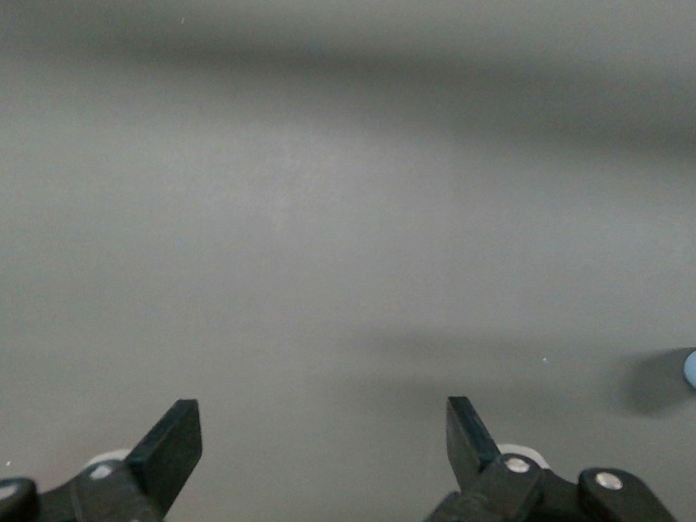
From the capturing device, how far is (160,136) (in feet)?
1.707

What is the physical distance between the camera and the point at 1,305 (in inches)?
21.32

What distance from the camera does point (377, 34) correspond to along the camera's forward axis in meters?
0.506

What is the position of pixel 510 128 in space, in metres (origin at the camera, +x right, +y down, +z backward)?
(0.194, -0.167, -0.512)

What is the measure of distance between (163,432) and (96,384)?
0.517 metres

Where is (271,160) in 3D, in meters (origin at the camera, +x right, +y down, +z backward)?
(-0.099, -0.130, -0.520)

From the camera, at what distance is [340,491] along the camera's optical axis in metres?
0.553

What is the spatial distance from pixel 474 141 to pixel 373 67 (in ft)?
0.500

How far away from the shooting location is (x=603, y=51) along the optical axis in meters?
0.502

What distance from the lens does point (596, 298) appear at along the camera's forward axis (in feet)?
1.727

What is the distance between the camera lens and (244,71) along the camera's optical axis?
51.2cm

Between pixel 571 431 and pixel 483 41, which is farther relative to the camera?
pixel 571 431

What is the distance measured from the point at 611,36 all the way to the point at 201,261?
57.0cm

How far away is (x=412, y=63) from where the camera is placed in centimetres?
50.8

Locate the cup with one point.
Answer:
(690,370)

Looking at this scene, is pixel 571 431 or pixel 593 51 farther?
pixel 571 431

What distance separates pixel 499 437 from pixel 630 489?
498 millimetres
